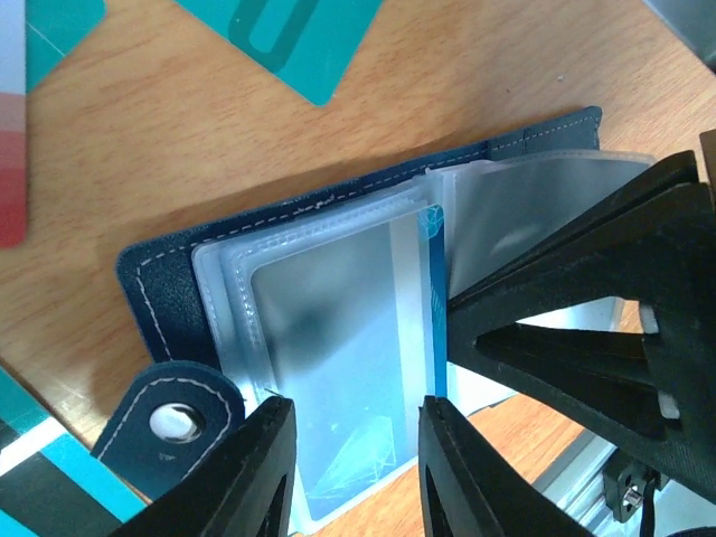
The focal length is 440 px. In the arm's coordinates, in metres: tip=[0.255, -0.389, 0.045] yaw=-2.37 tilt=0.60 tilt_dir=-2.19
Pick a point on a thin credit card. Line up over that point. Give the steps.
Thin credit card: pixel (304, 41)
Going straight down, the gripper lands at: (314, 375)
Offset right in the picture ≈ 0.005 m, after correcting for the viewing angle (in raw pixels, the point is left of the landing spot)
Offset up in the picture ≈ 0.078 m
Picture right, in the arm's axes = (cos(yaw), sin(yaw)) = (cos(-2.37), sin(-2.37)) = (-0.717, -0.697)
Picture up, in the arm's axes = (-sin(yaw), cos(yaw)) = (0.697, -0.717)
Move = offset right * picture right + offset up * picture up = 0.005 * (-0.717, -0.697) + 0.078 * (0.697, -0.717) = (0.051, -0.059) m
Goal = tip + move = (0.255, -0.389) + (0.051, -0.059) = (0.306, -0.448) m
Distance to move = sqrt(0.051^2 + (-0.059)^2) = 0.078 m
Already lined up (within 0.02 m)? 0.078 >= 0.02, so no
